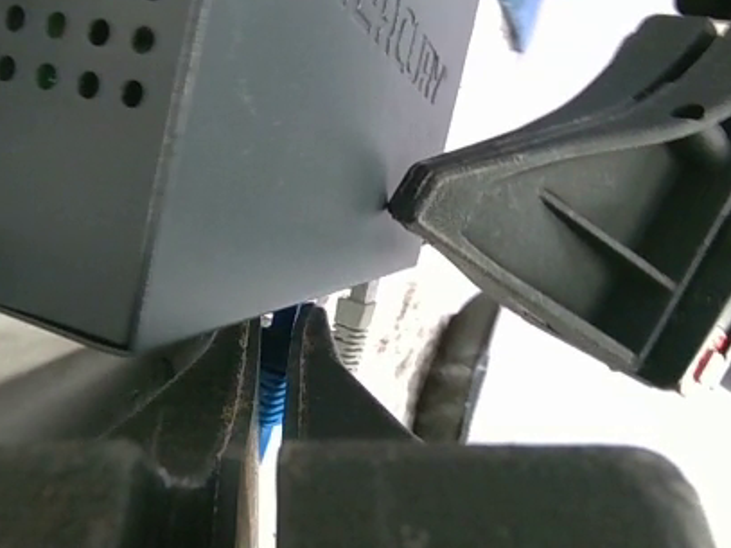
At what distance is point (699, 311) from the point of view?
185 millimetres

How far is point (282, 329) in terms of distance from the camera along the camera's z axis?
0.13 meters

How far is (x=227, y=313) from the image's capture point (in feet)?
0.27

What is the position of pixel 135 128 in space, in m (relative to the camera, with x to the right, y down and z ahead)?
(-0.021, -0.013, 0.061)

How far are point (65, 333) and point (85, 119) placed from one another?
0.02 m

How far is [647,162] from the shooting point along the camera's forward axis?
183mm

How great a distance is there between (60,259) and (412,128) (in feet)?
0.34

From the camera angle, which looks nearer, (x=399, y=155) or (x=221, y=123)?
(x=221, y=123)

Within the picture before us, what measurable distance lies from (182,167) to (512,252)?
11.4cm

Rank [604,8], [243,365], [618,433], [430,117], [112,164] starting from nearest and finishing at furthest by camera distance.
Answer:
[112,164], [243,365], [430,117], [604,8], [618,433]

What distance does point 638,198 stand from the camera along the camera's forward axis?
0.18 m

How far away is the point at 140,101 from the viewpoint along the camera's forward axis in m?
0.06

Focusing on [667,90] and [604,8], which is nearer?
[667,90]

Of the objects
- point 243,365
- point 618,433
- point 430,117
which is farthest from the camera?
point 618,433

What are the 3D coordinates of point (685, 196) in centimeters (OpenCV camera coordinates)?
(8.5, -2.1, 19.1)

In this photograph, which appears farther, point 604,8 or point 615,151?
point 604,8

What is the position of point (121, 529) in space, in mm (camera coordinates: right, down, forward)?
(-13, 14, 38)

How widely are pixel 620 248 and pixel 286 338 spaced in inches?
3.73

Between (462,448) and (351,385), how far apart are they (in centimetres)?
6.4

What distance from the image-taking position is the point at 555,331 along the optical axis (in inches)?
7.41

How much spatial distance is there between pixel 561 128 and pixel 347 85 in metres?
0.09

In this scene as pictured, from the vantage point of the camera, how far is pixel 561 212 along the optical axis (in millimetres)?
168

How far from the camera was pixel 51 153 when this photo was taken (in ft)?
0.21
